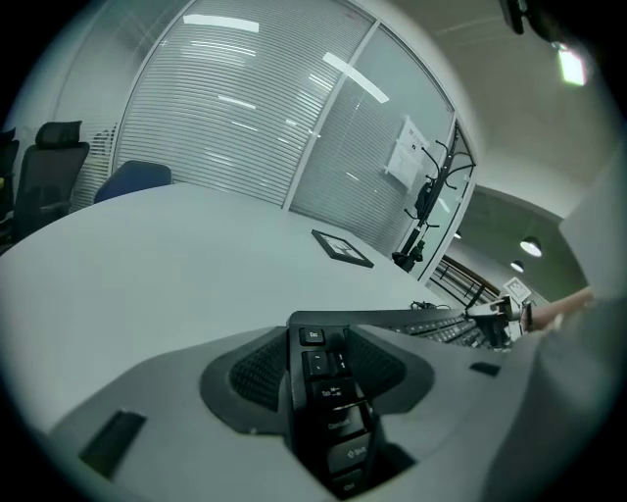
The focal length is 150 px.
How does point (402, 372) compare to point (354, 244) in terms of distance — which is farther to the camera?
point (354, 244)

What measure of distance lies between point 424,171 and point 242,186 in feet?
4.513

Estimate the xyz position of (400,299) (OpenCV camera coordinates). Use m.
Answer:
(0.200, 0.114, 0.308)

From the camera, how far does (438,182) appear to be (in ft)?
2.433

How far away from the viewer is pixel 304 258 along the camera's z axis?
313 mm

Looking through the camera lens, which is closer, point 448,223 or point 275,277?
point 275,277

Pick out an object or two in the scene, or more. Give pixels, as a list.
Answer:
- end keys (328, 413)

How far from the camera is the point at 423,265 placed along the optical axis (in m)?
1.729

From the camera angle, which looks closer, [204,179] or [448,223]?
[204,179]

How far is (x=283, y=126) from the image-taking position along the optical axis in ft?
1.972

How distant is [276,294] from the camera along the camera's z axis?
0.591ft

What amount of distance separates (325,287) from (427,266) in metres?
2.126

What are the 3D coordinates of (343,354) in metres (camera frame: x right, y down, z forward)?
(0.021, 0.076, 0.094)

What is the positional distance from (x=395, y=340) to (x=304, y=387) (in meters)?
0.061

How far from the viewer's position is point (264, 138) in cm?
60.1

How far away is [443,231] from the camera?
1.575 metres

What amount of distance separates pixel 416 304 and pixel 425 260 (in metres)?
1.894

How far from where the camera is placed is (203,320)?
0.349ft
